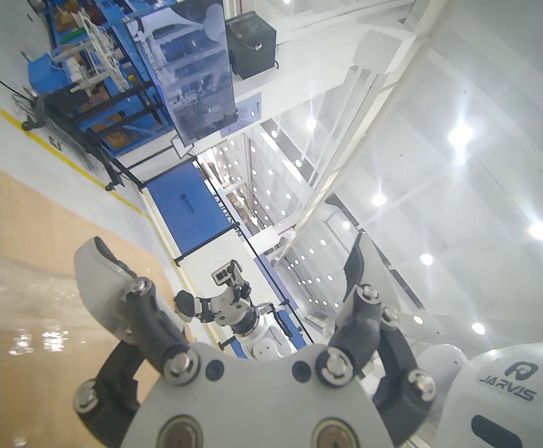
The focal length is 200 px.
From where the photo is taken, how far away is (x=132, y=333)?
0.239ft

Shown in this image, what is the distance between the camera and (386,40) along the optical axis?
3265mm

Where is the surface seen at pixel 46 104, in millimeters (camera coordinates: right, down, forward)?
(-1739, -1004, 1487)

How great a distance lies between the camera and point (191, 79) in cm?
197.9

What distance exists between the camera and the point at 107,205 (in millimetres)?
2058

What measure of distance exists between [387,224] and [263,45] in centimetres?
466.1

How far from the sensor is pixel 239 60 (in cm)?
273.9

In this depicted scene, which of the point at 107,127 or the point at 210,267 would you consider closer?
the point at 107,127

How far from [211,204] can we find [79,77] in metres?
2.096

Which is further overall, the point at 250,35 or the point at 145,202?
the point at 145,202

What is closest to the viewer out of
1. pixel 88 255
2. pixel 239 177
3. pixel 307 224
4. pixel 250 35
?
pixel 88 255

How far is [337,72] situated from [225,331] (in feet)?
15.722

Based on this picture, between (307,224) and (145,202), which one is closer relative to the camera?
(145,202)

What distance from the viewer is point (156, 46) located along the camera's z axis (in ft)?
5.206

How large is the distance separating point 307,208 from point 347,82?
3110 millimetres

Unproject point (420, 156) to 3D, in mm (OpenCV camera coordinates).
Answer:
(3265, -1452, 3981)

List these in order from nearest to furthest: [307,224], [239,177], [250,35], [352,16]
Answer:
1. [250,35]
2. [352,16]
3. [239,177]
4. [307,224]

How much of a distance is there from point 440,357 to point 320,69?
428.2 centimetres

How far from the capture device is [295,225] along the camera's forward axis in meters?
6.661

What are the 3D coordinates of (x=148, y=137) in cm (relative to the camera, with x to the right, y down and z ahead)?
(-156.5, -126.8, 280.2)

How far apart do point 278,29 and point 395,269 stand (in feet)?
19.024

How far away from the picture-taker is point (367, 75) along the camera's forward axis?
12.707ft

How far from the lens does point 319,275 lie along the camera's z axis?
23.224ft
